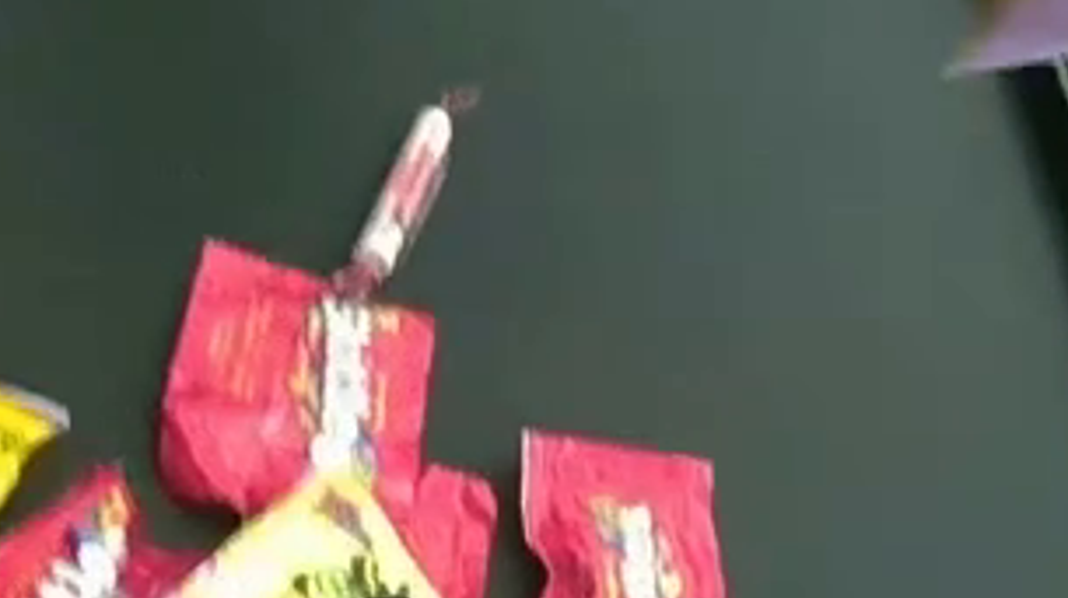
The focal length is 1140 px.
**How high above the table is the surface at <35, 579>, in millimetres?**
about 22mm

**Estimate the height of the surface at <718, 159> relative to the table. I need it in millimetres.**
about 0mm

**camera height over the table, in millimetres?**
about 283mm

